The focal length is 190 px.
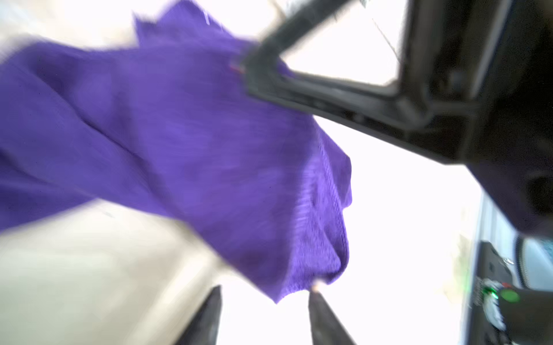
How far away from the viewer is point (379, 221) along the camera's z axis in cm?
23.3

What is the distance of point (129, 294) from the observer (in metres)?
0.115

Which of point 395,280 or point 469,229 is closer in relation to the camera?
point 395,280

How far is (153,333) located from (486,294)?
398mm

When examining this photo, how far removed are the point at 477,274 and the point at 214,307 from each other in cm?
41.2

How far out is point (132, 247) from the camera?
0.401 feet

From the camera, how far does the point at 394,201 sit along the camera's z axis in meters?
0.258

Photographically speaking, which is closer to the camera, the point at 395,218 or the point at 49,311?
the point at 49,311

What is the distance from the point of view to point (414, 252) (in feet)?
0.798

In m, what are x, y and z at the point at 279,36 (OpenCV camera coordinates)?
(0.005, -0.043, 0.069)

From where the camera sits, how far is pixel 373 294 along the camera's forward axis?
0.637ft

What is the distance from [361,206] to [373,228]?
0.086ft

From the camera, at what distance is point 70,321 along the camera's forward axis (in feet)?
0.334

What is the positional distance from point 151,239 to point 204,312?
0.077 metres

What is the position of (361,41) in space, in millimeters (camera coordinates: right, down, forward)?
(187, -228, 376)

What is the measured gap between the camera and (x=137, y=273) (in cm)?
12.0

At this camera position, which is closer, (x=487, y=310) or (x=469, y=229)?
(x=487, y=310)

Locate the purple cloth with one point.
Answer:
[179, 149]
